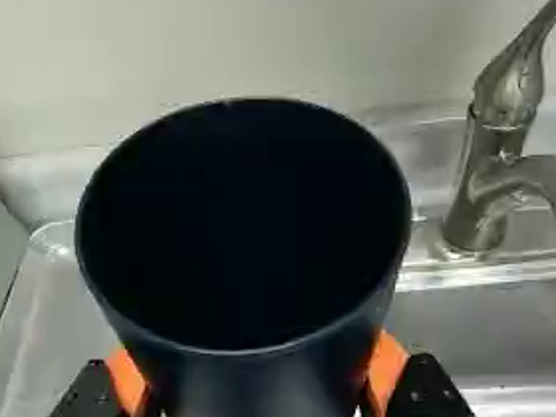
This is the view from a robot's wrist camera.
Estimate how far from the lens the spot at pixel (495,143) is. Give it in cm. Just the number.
37.8
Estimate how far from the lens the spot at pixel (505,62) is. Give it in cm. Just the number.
35.1
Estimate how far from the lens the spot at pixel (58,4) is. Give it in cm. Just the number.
41.7
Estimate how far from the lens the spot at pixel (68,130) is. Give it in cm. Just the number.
50.9
